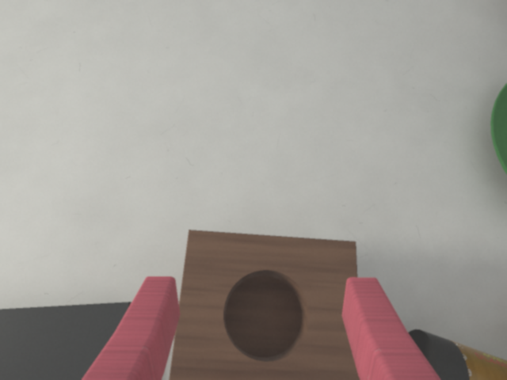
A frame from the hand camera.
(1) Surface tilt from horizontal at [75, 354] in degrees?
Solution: 0°
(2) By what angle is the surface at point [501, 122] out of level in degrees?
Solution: 26°
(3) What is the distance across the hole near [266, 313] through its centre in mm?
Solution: 40 mm
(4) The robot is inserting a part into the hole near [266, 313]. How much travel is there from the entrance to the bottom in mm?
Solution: 22 mm
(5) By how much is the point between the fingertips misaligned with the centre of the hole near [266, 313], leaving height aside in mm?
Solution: 7 mm
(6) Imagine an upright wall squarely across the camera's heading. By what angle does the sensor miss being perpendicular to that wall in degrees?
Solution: 21°
